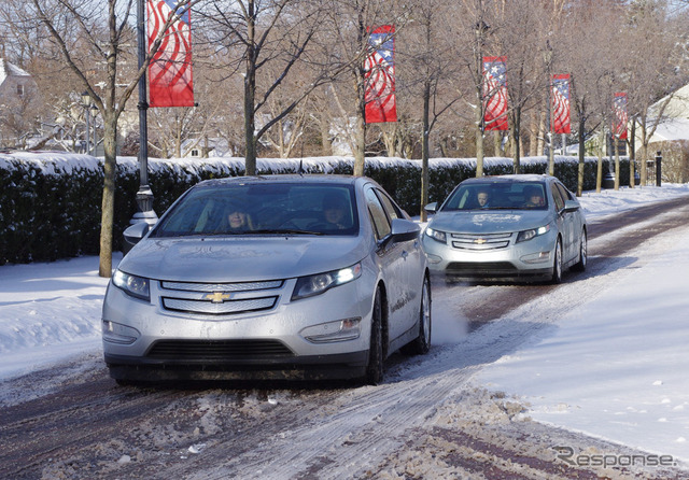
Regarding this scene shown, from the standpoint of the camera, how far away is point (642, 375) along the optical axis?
7000mm

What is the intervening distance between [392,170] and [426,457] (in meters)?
25.2

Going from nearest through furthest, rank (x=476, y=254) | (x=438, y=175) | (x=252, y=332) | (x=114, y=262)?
1. (x=252, y=332)
2. (x=476, y=254)
3. (x=114, y=262)
4. (x=438, y=175)

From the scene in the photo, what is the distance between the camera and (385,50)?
2177cm

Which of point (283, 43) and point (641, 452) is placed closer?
point (641, 452)

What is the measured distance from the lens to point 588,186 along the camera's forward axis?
5850 cm

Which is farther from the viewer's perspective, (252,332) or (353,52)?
(353,52)

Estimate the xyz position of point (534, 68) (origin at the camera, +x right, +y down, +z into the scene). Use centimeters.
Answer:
(691, -625, 3612)

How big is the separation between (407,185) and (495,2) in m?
6.76

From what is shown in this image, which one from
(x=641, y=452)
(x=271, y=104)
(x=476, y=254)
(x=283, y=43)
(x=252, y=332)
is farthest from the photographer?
(x=271, y=104)

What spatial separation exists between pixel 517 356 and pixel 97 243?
11019 mm

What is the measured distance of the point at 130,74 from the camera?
49656 millimetres

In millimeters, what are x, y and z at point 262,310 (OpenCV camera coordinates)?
(-529, 453, 6383)

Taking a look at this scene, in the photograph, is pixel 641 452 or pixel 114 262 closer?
pixel 641 452

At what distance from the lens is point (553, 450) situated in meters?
5.20

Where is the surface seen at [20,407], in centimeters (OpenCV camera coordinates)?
(-217, 112, 666)

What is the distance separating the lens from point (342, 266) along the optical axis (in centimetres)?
671

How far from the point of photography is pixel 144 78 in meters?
15.0

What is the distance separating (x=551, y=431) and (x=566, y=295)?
7373 mm

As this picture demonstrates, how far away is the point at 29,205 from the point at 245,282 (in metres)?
9.77

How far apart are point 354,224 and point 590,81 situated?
42654 mm

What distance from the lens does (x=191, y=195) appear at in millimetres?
8109

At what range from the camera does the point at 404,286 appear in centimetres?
800
